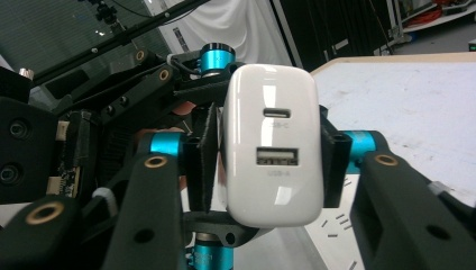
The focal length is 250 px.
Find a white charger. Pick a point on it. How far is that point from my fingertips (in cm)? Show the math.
Where the fingertips would meet: at (257, 148), depth ≈ 11.2 cm
White charger: at (272, 125), depth ≈ 7.6 cm
Ahead = object depth - fingertip depth = 7.6 - 11.2 = -3.6 cm
Right of the fingertips ≈ 0.2 cm
Down from the fingertips ≈ -0.9 cm
Total distance = √(ahead² + right² + down²) = √((-3.6)² + 0.2² + (-0.9)²) = 3.7 cm
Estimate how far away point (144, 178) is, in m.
0.06
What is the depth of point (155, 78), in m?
0.11
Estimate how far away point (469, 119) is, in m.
0.27
